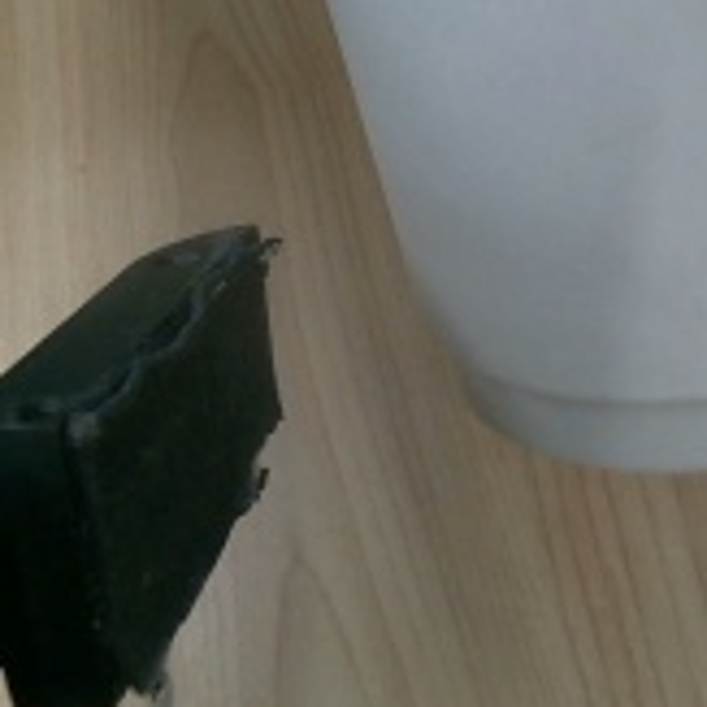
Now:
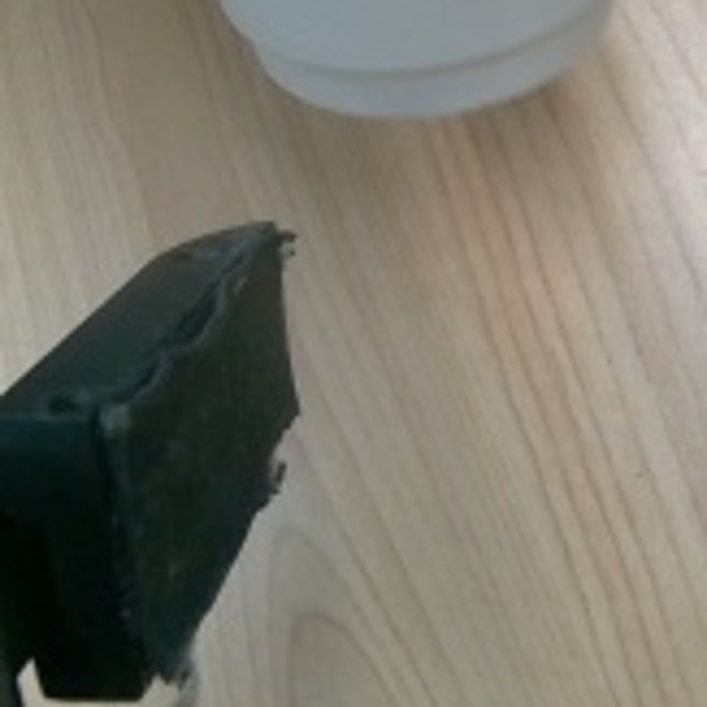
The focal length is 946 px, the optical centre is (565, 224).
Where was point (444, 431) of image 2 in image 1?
[495, 648]
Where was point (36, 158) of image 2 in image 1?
hidden
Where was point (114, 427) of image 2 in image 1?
on the gripper
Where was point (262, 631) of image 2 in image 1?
out of view
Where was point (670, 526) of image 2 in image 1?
out of view
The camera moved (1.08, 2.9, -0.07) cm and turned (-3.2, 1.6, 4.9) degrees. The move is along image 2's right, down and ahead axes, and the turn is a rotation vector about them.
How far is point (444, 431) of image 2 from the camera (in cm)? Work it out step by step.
In image 1: (495, 648)
Lens distortion: small
Corrected for the turn = (495, 648) rotated by (3.2, -1.6, -4.9) degrees = (504, 592)
Disparity in y = 592 − 431 = 161 px
Pixels from centre = 592 − 224 = 368 px
Depth = (focal length × move down − pixels from centre × move ahead) ÷ disparity = (946 × 2.9 − 368 × (-0.07)) ÷ 161 = (2743.4 − (-25.76)) ÷ 161 = 2769.16 ÷ 161 = 17.2 cm
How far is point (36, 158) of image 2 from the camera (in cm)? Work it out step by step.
In image 1: hidden, so can't triangulate
Depth ≈ 19.8 cm
